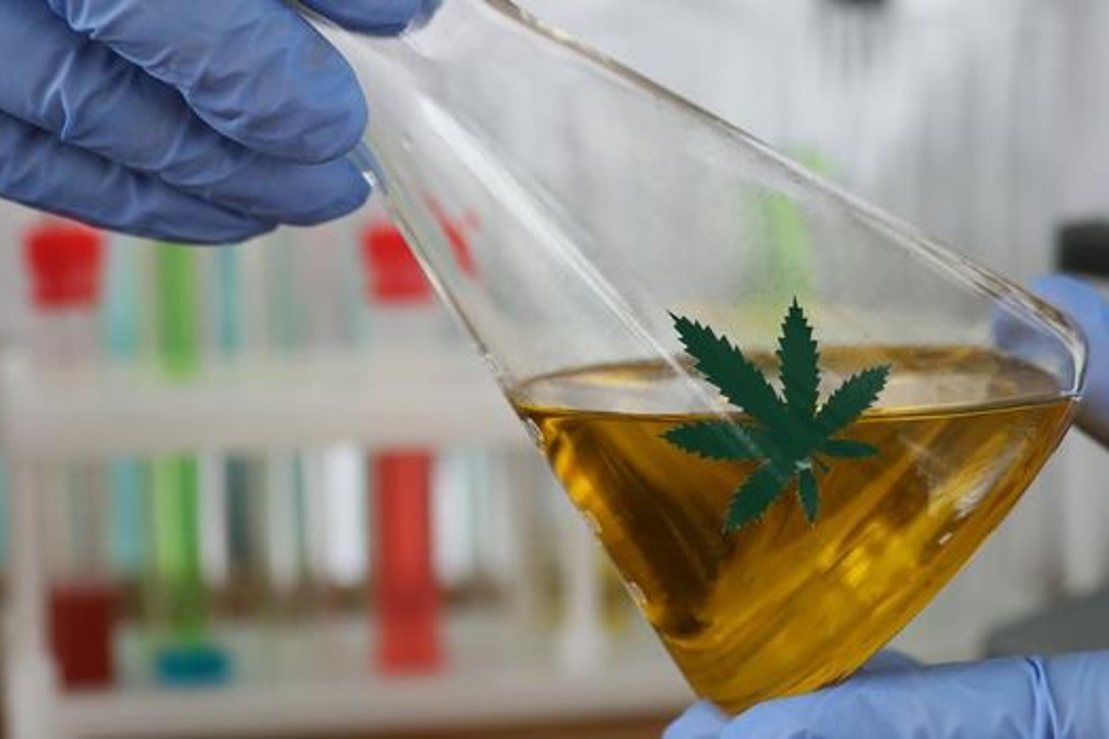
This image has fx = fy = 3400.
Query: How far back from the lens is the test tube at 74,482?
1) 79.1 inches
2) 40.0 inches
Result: 2
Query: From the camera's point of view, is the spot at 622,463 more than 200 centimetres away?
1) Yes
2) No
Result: 2
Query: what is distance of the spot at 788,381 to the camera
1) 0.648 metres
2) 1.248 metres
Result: 1
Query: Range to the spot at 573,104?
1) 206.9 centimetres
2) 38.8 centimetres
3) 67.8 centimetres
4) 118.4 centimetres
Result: 3
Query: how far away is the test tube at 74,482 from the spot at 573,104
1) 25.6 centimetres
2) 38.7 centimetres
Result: 2
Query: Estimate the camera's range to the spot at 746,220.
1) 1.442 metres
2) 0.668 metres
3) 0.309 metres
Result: 2
